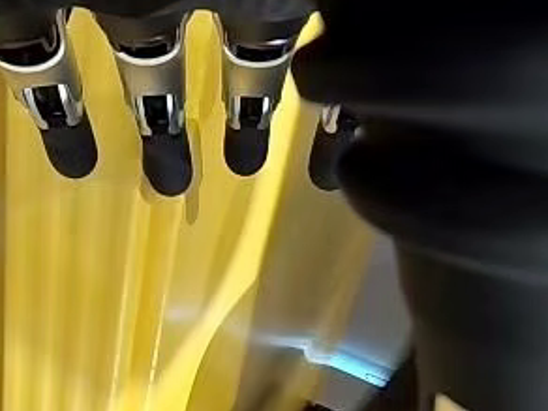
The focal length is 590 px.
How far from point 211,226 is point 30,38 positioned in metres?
0.139

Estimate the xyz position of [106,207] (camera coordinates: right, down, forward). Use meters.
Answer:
(-0.054, 0.000, 0.186)

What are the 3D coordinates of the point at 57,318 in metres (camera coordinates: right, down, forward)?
(-0.081, 0.042, 0.209)

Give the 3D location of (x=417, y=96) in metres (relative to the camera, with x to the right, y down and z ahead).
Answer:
(0.013, -0.009, 0.058)

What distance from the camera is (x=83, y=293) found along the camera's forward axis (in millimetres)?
202

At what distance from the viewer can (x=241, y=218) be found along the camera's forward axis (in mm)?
270

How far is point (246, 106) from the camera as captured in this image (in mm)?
168

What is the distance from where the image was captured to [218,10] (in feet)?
0.322

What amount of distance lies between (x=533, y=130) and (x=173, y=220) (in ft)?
0.535

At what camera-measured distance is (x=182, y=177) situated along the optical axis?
6.90 inches

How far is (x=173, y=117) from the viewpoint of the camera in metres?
0.160

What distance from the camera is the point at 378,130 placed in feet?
0.223

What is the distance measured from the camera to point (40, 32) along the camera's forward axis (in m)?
0.112

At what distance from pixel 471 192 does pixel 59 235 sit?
167 millimetres

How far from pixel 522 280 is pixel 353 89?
0.025 metres

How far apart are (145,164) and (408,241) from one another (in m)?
0.119

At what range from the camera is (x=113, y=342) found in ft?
0.675
